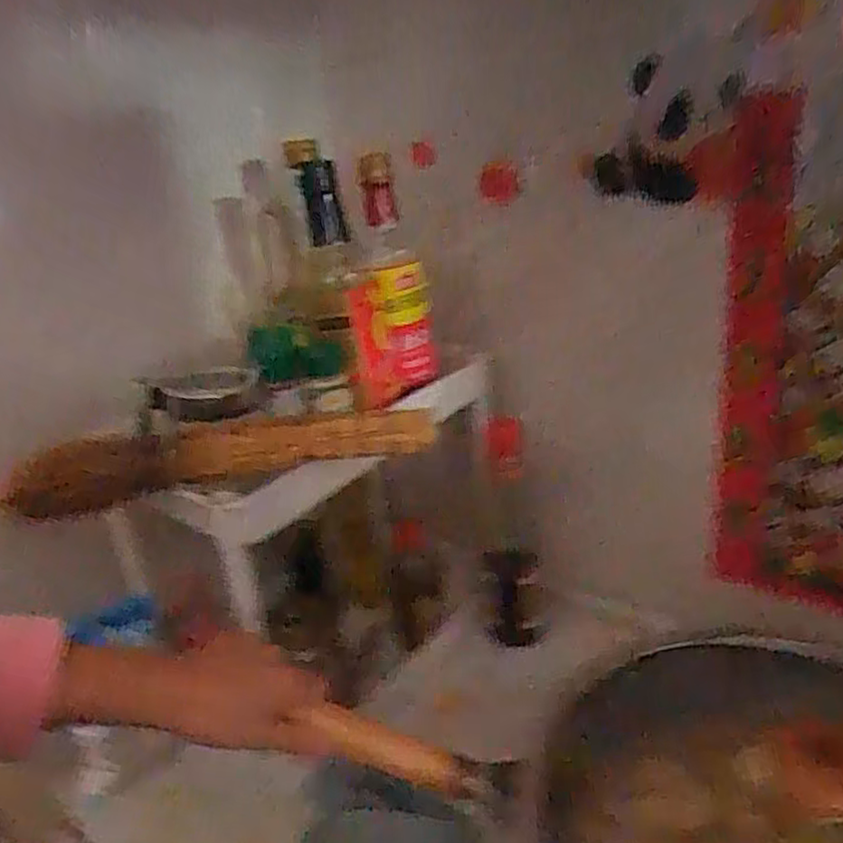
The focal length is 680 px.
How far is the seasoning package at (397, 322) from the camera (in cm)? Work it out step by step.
Opposite edges: (380, 261), (399, 398)
Physical size ≈ 12.7 cm
Apparent size = √((399 − 380)² + (398 − 261)²) = 138 px
Depth = focal length × physical size / apparent size = 680 × 12.7 / 138 = 62.6 cm
